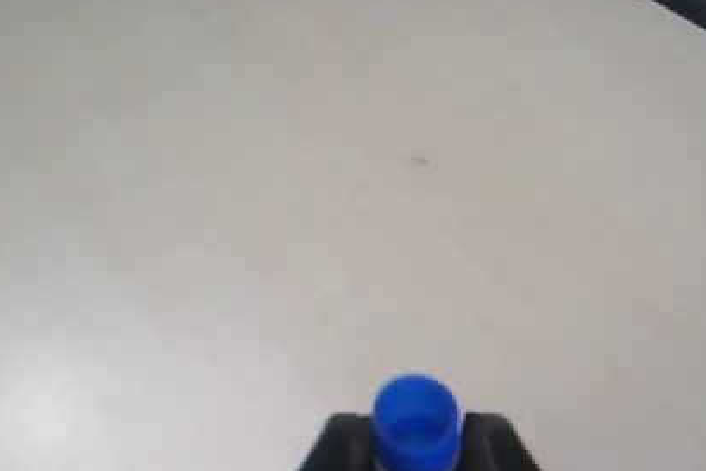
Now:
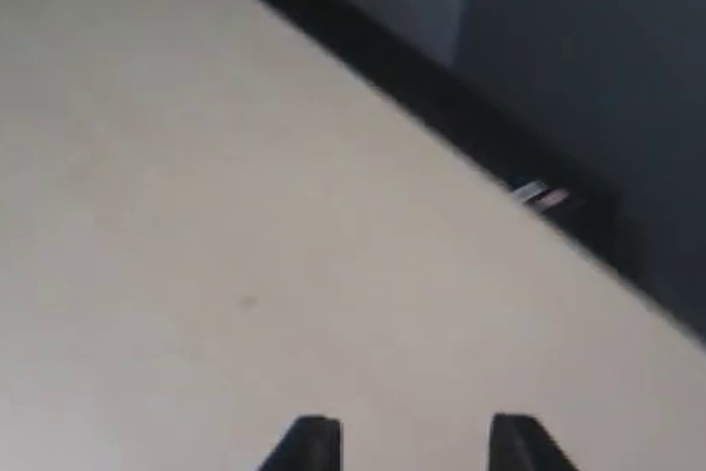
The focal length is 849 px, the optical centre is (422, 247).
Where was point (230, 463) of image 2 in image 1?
[416, 328]
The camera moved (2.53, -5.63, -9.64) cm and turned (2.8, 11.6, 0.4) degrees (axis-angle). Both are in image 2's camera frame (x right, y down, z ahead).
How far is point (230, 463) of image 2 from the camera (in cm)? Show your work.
Match in image 1: (416, 328)
Lens distortion: small
Corrected for the turn = (416, 328) rotated by (-2.8, -11.6, -0.4) degrees = (242, 373)
Disparity in y = 373 - 463 = -90 px
Pixels from centre = 373 - 247 = 126 px
Depth = (focal length * move down - pixels from centre * move ahead) / disparity = (849 * (-5.63) - 126 * (-9.64)) / (-90) = (-4779.87 - (-1214.64)) / (-90) = -3565.23 / (-90) = 39.6 cm
